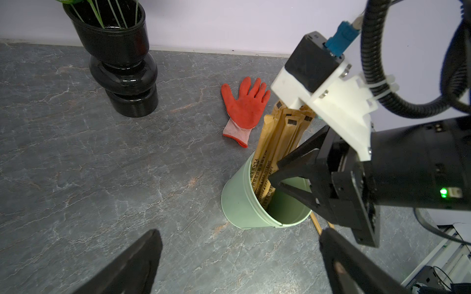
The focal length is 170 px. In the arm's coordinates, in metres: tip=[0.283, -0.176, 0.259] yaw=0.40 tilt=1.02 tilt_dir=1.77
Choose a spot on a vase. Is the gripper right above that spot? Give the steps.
Vase: at (123, 67)
Where the gripper would land: (194, 243)
Gap right in the image ~ -0.153 m
Gap up in the image ~ 0.228 m
Image right, in the arm's axes = (cos(yaw), sin(yaw)) = (cos(0.40), sin(0.40)) = (0.921, 0.389)
Image up, in the arm's axes = (-sin(yaw), cos(yaw)) = (-0.389, 0.921)
Move = gap right * image right + gap up * image up = -0.153 * (0.921, 0.389) + 0.228 * (-0.389, 0.921) = (-0.230, 0.150) m
Goal = tip + move = (0.283, -0.176) + (-0.230, 0.150) = (0.053, -0.026) m
Length of the move = sqrt((-0.230)**2 + 0.150**2) = 0.275 m
Lined up (within 0.02 m)? 0.275 >= 0.02, so no
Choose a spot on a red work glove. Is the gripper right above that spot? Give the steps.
Red work glove: at (246, 108)
Where the gripper would land: (194, 243)
Gap right in the image ~ 0.097 m
Gap up in the image ~ 0.301 m
Image right, in the arm's axes = (cos(yaw), sin(yaw)) = (cos(0.40), sin(0.40)) = (0.921, 0.389)
Image up, in the arm's axes = (-sin(yaw), cos(yaw)) = (-0.389, 0.921)
Move = gap right * image right + gap up * image up = 0.097 * (0.921, 0.389) + 0.301 * (-0.389, 0.921) = (-0.028, 0.315) m
Goal = tip + move = (0.283, -0.176) + (-0.028, 0.315) = (0.255, 0.139) m
Length of the move = sqrt((-0.028)**2 + 0.315**2) = 0.316 m
Lined up (within 0.02 m)? 0.316 >= 0.02, so no
